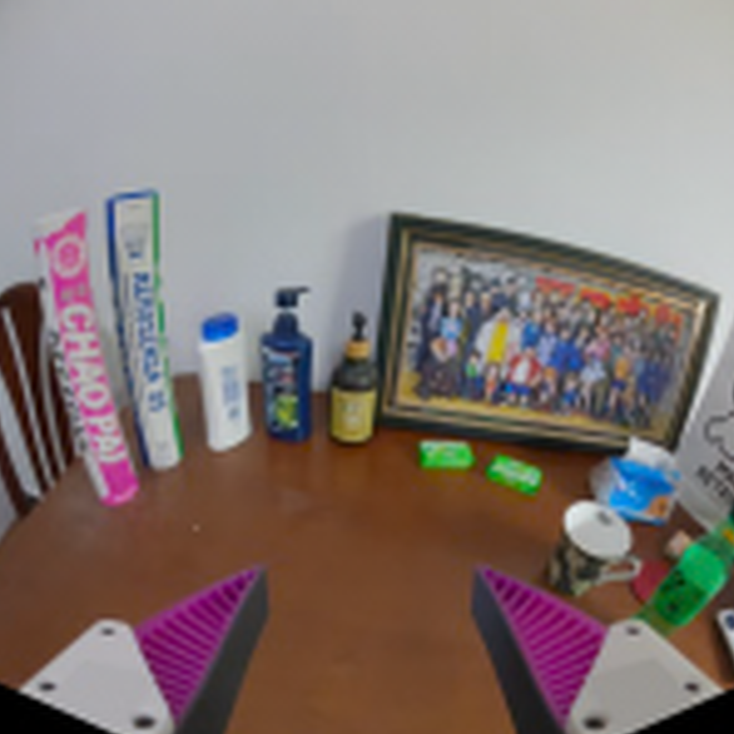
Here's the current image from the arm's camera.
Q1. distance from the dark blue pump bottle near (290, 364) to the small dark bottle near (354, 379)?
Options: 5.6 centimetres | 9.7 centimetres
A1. 9.7 centimetres

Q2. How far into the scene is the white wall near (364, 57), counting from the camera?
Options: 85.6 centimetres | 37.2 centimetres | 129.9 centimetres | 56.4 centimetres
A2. 56.4 centimetres

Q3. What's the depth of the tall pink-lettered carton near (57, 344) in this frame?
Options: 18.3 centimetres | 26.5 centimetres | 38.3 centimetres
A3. 38.3 centimetres

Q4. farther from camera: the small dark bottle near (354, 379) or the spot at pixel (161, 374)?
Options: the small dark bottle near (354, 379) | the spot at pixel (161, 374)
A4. the small dark bottle near (354, 379)

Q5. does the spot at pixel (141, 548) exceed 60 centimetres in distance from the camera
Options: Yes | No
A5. No

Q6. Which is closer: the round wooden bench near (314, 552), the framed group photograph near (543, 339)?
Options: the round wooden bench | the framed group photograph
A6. the round wooden bench

